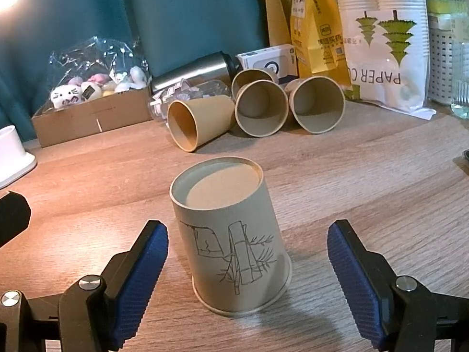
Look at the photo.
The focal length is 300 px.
object width the tan paper cup at 240,261 = 55 mm
the tan paper cup at 240,261 range from camera = 153 mm
the desk lamp at 18,162 / the cardboard box at 111,112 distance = 205 mm
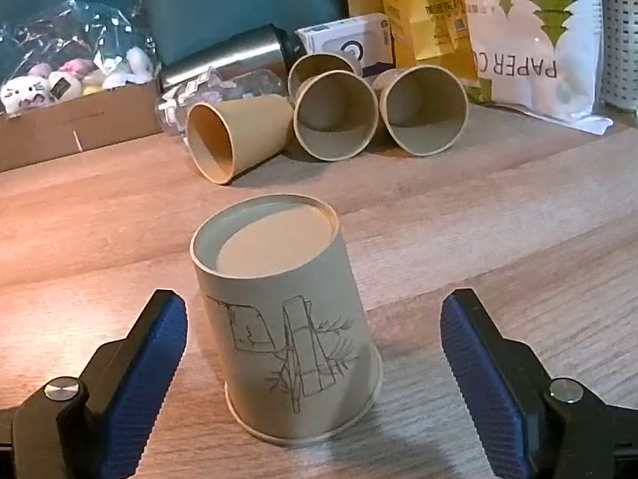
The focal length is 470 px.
the tan paper cup at 301,363 range from camera = 154 mm
the tan paper cup at 301,363 / the cardboard box at 118,114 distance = 446 mm
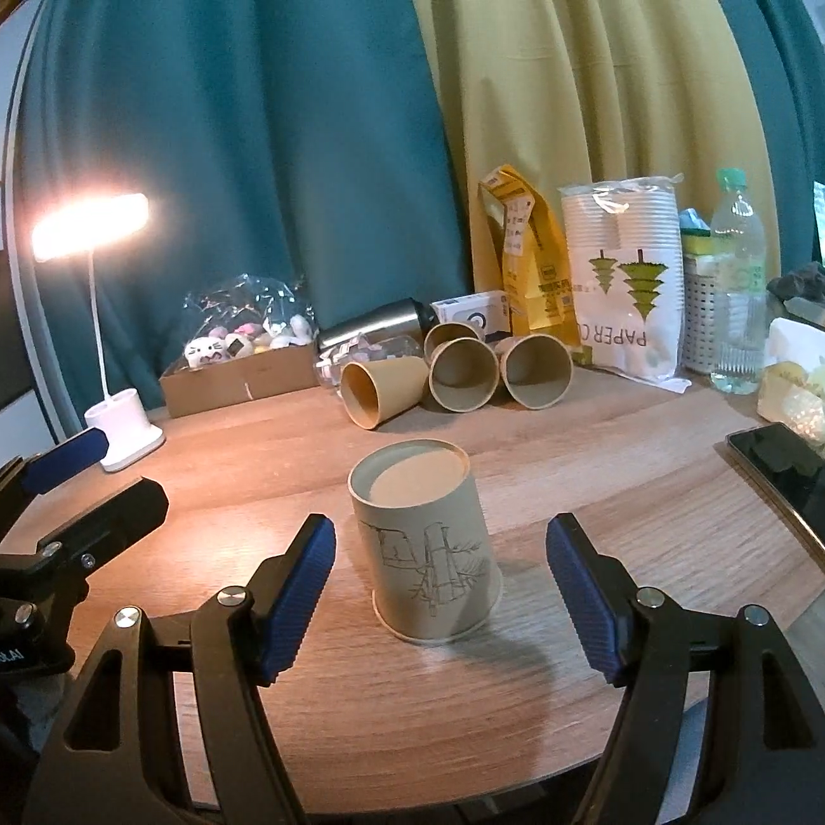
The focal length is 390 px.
the tan paper cup at 437,580 range from camera = 156 mm
the cardboard box at 278,370 / the tan paper cup at 437,580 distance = 448 mm
